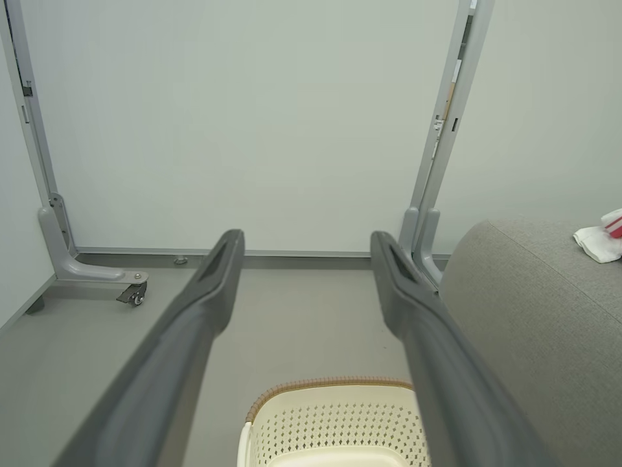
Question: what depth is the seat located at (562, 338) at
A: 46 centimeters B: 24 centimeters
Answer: A

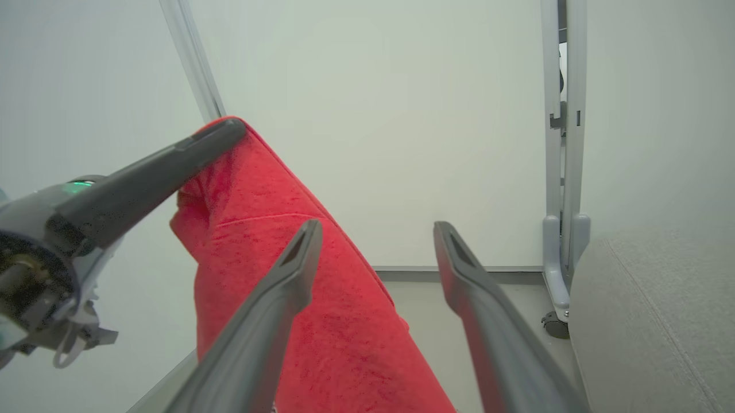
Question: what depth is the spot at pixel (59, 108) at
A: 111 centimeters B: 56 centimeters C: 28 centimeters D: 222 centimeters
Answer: B

